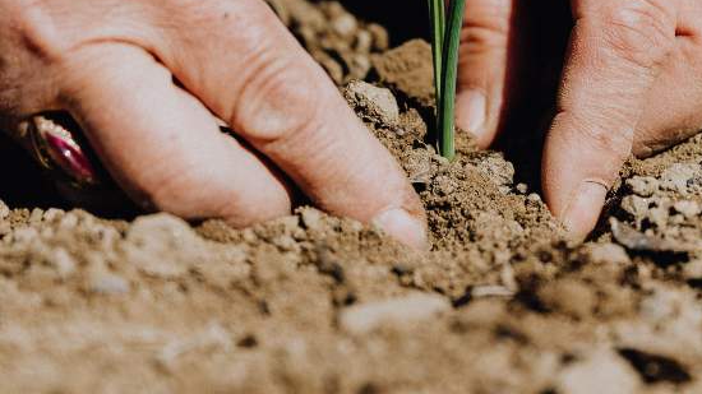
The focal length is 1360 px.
What's the physical length of the small pebble @ column 392, row 313 (mm)? Leave out the unit.

20

Estimate the distance that separates the small pebble @ column 392, row 313 and the ring @ column 61, row 151. Measure in mm. Leave out the unit.

74

What is the depth value of the small pebble @ column 392, row 313 (mm)? Leave out the unit.

242

